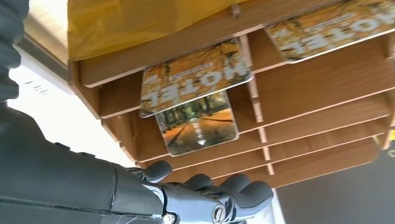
The point at x=372, y=12 is at a depth of 4.9 inches.
From the lens, the rack @ x=325, y=85 is about 7.6 inches away.
Between the point at x=200, y=122 and the point at x=339, y=155, the one closer to the camera is the point at x=200, y=122.
The estimated distance from the point at x=382, y=11 to the rack @ x=325, y=85 is 2.9 inches.
Of the point at x=300, y=88 and the point at x=382, y=11, the more distant from the viewpoint is the point at x=300, y=88.
In the comparison between the point at x=144, y=61 and the point at x=160, y=157, the closer to the camera is the point at x=144, y=61.
